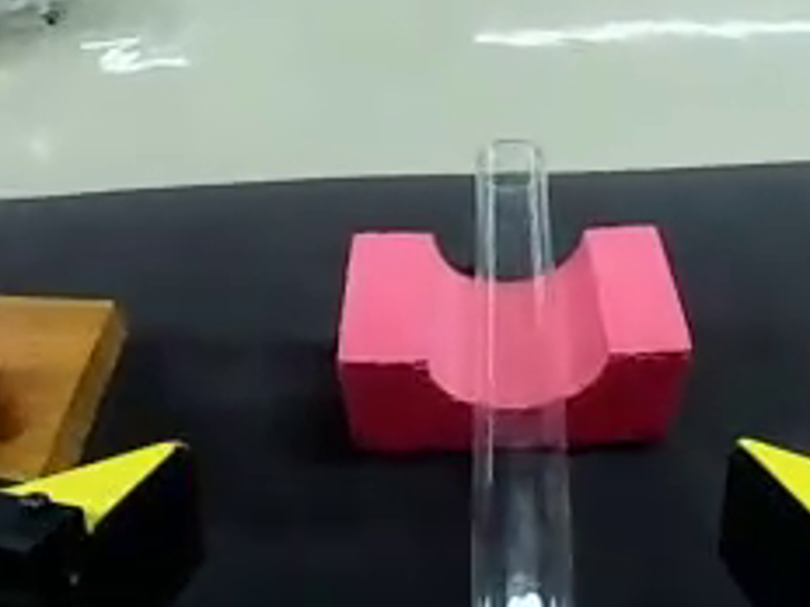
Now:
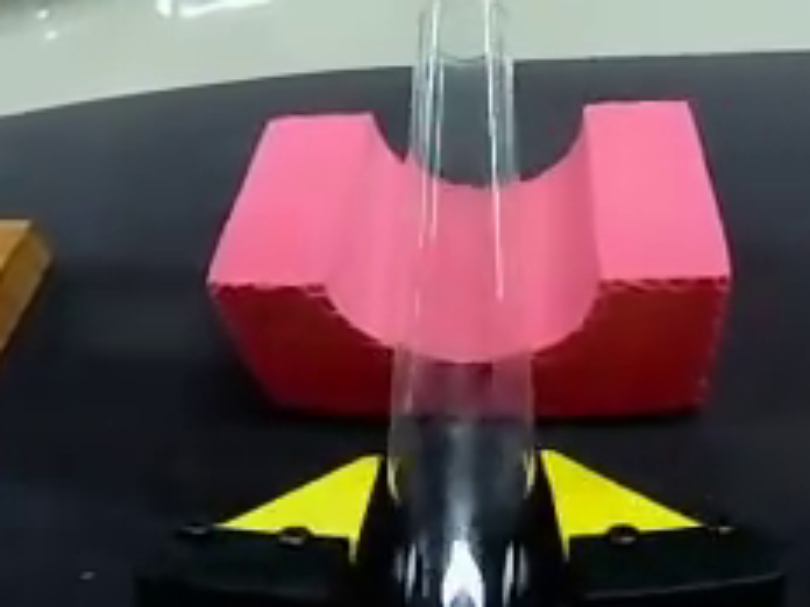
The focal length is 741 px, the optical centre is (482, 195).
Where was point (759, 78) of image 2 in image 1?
[695, 189]
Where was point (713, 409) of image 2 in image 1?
[676, 438]
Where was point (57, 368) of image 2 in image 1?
[157, 426]
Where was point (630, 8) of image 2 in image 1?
[547, 82]
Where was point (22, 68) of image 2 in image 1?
out of view
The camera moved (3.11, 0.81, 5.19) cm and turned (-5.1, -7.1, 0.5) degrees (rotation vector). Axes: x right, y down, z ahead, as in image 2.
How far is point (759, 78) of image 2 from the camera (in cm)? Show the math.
In image 1: (695, 189)
Lens distortion: too large to triangulate
Depth ≈ 20.4 cm
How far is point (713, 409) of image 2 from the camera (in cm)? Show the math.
In image 1: (676, 438)
Lens distortion: too large to triangulate
Depth ≈ 12.5 cm
